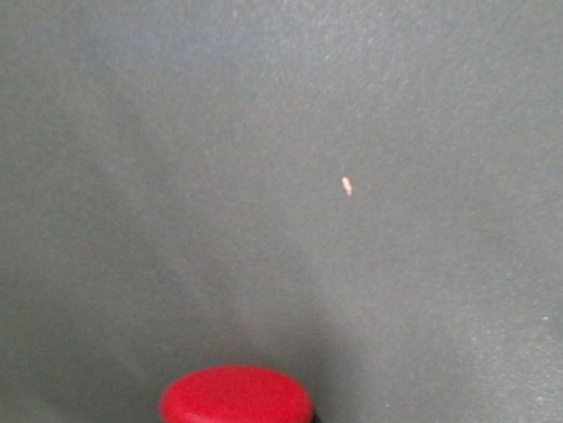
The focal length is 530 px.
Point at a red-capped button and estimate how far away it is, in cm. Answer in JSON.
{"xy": [230, 407], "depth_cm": 13.1}
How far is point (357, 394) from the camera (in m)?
0.16
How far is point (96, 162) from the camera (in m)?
0.15
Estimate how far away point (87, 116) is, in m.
0.15
